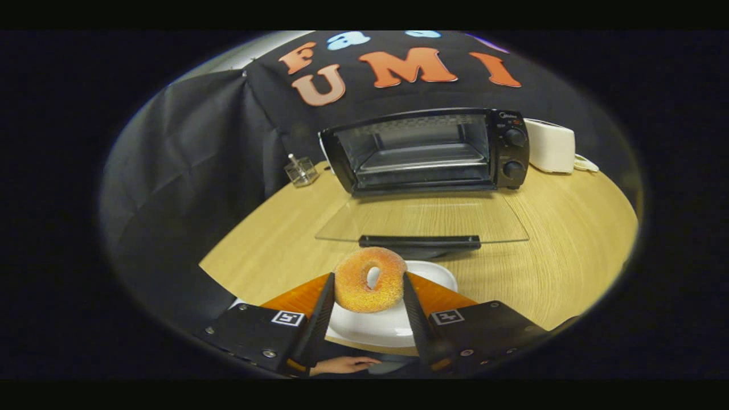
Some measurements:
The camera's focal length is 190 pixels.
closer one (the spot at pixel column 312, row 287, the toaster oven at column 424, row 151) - the spot at pixel column 312, row 287
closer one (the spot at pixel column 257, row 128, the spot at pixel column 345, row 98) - the spot at pixel column 345, row 98
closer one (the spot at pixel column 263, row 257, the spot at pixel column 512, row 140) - the spot at pixel column 512, row 140
